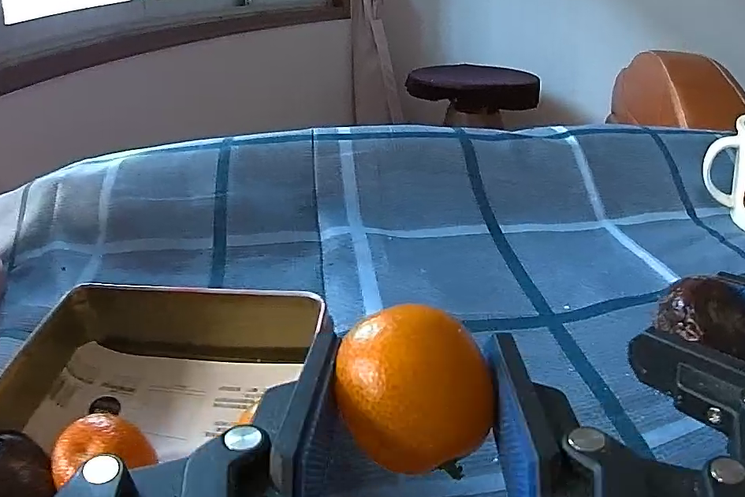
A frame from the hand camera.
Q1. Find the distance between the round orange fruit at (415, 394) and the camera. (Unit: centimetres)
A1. Around 9.4 centimetres

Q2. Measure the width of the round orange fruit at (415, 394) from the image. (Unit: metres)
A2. Around 0.033 metres

